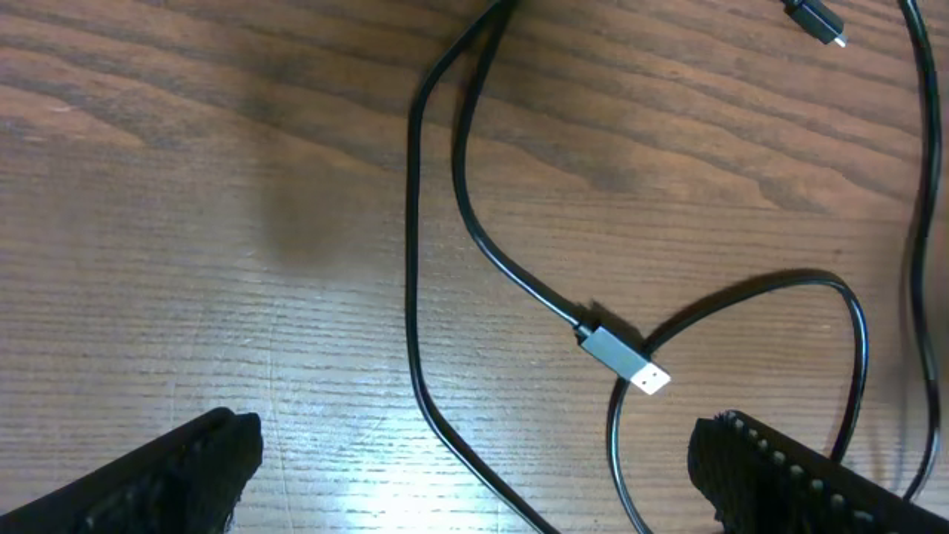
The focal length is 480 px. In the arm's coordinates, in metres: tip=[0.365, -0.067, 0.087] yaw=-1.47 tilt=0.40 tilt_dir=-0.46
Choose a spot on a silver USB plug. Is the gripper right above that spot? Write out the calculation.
Silver USB plug: pixel (623, 358)
Going straight down, the gripper lands at: (421, 326)
Error right in the image: about 0.084 m
Error up in the image: about -0.016 m
Image right, in the arm's axes = (cos(yaw), sin(yaw)) = (cos(-1.47), sin(-1.47)) = (0.101, -0.995)
Image up, in the arm's axes = (-sin(yaw), cos(yaw)) = (0.995, 0.101)
Move = error right * image right + error up * image up = 0.084 * (0.101, -0.995) + (-0.016) * (0.995, 0.101) = (-0.007, -0.085) m
Target = tip + move = (0.365, -0.067) + (-0.007, -0.085) = (0.358, -0.152) m
Length of the move = sqrt((-0.007)^2 + (-0.085)^2) = 0.085 m
Lined up (within 0.02 m)? 0.085 >= 0.02, so no
